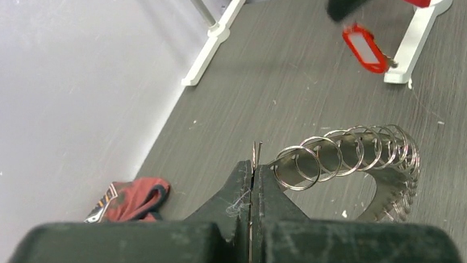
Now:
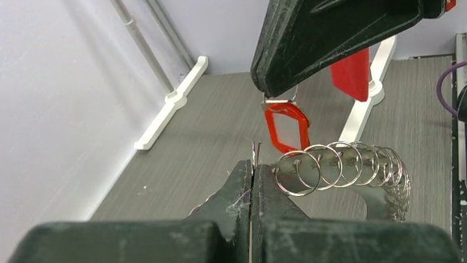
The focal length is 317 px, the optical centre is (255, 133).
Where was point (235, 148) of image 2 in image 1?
[281, 76]
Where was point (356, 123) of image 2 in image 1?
[416, 37]
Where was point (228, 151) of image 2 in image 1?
[274, 80]
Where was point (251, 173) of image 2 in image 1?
on the gripper
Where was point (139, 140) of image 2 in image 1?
[186, 77]
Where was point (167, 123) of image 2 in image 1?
[212, 58]
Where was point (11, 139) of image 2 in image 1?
[69, 80]
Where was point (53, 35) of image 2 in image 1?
out of view
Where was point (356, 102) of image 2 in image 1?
[417, 11]
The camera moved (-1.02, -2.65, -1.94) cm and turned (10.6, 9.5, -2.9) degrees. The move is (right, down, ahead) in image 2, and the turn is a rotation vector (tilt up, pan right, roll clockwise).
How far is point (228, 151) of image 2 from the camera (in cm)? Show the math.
Same point in image 1: (274, 80)
Lens distortion: small
Without the rotation = (274, 80) rotated by (-10.6, -9.5, 2.9) degrees = (222, 139)
Shift in y = 139 − 151 = -12 px
Pixels from centre = 139 − 133 = 6 px
Depth = (focal length × move down − pixels from centre × move ahead) / shift = (317 × (-2.65) − 6 × (-1.94)) / (-12) = (-840.05 − (-11.64)) / (-12) = -828.41 / (-12) = 69.0 cm
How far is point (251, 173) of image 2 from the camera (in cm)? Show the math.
Same point in image 1: it moves with the camera, so can't triangulate
Depth ≈ 12.9 cm
